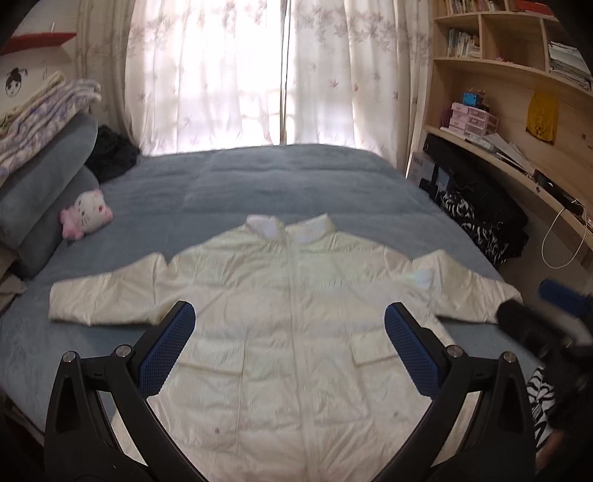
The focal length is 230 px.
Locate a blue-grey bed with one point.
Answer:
[278, 185]

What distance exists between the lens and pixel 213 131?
137.6 cm

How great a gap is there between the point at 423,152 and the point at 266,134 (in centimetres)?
124.2

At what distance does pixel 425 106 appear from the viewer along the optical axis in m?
1.391

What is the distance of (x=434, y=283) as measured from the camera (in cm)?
44.6

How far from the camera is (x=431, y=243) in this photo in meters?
0.663

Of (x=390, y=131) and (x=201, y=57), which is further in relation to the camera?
(x=390, y=131)

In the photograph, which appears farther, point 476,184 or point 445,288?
point 476,184

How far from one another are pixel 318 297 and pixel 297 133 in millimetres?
1411

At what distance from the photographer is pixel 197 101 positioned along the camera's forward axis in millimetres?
1251

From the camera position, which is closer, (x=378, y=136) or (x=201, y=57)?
(x=201, y=57)

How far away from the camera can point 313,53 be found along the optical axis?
124.9cm

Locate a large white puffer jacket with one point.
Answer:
[296,333]

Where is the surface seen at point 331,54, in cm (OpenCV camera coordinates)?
(27.1, -130.1, 125.9)

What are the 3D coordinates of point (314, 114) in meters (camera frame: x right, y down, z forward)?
(0.149, -0.873, 1.490)

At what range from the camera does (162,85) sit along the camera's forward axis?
112.7 cm

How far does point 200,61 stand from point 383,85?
1337 millimetres

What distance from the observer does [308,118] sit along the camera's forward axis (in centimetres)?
150.3

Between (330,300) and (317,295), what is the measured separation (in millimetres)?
26
